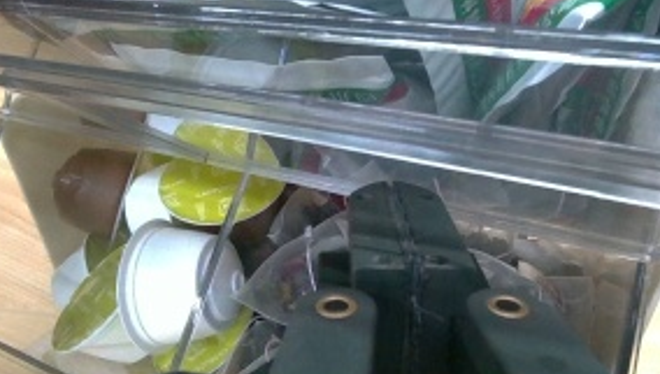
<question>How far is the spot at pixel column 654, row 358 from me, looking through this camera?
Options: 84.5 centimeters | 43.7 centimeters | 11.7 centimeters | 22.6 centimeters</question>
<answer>22.6 centimeters</answer>
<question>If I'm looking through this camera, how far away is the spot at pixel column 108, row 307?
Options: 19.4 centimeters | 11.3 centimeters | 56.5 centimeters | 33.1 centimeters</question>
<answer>19.4 centimeters</answer>
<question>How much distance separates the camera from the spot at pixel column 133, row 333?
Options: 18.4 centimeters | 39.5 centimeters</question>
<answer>18.4 centimeters</answer>
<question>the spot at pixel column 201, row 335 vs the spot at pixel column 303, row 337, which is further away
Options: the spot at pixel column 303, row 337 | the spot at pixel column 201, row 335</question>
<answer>the spot at pixel column 201, row 335</answer>
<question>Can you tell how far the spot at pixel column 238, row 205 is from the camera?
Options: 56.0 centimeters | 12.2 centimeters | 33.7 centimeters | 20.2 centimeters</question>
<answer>20.2 centimeters</answer>
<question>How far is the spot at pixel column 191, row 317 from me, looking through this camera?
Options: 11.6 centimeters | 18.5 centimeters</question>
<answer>18.5 centimeters</answer>
